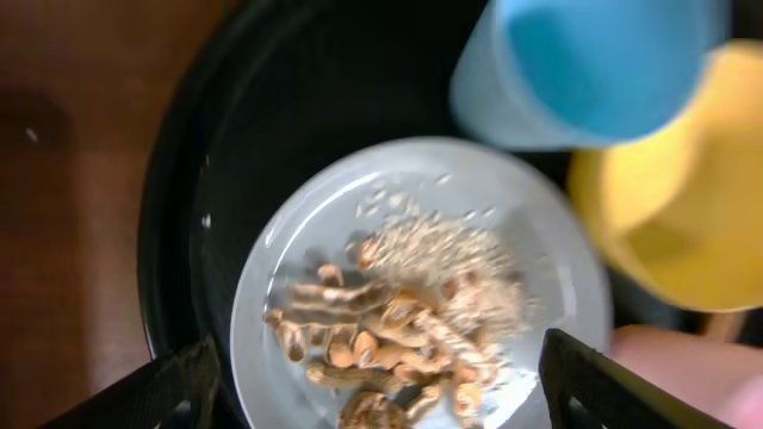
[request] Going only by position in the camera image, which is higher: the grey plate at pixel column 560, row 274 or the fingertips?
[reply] The grey plate at pixel column 560, row 274
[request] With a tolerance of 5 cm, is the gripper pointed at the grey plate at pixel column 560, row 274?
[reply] Nope
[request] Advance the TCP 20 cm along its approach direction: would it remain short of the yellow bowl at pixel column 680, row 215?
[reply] Nope
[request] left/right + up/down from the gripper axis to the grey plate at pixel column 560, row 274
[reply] 9.8 cm right; 4.9 cm down
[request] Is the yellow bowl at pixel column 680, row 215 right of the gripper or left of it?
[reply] Right
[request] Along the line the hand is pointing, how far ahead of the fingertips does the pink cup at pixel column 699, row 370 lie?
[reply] About 4.1 cm
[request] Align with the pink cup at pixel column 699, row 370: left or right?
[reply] Right
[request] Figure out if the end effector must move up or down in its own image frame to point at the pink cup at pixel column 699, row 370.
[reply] Down
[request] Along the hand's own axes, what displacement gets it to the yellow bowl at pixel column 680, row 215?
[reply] 17.0 cm right; 2.4 cm down; 12.6 cm forward
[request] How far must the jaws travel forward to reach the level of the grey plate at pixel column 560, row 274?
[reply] About 10.4 cm
